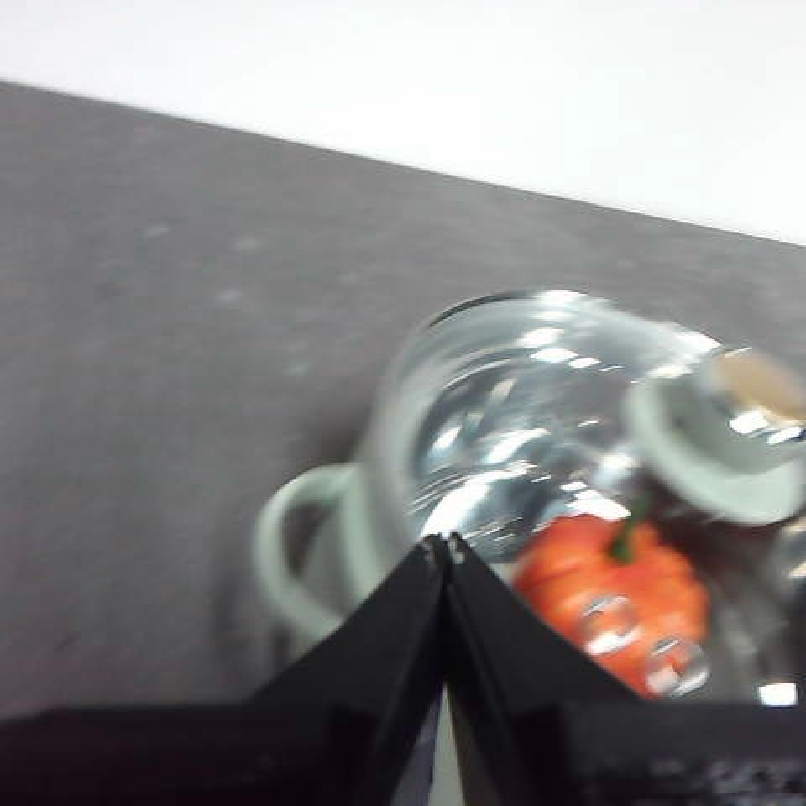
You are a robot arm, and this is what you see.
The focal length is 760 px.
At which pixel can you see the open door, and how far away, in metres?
No open door in view, so I can't say.

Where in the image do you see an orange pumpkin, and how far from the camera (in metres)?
(613, 588), 0.299 meters

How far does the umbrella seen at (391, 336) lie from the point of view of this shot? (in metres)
The camera can't see the umbrella from here.

